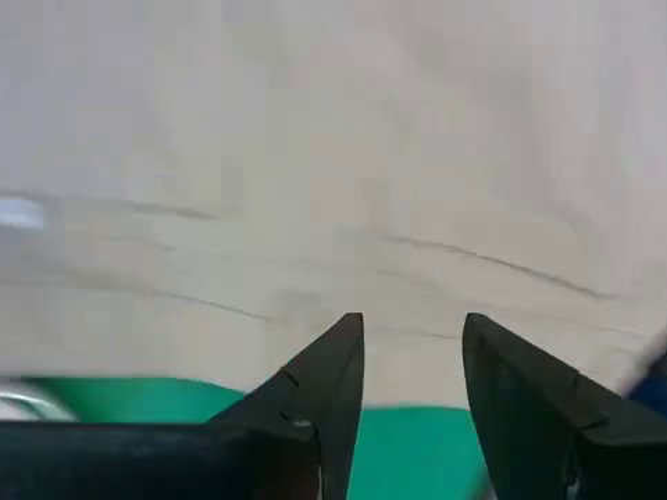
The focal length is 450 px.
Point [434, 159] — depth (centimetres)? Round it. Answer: 29 centimetres
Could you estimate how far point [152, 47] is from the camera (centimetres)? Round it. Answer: 27 centimetres
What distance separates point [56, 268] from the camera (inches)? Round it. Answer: 10 inches
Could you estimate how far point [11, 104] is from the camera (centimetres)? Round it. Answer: 25 centimetres
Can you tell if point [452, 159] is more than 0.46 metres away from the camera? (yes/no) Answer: no
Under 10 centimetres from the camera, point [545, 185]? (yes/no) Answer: no
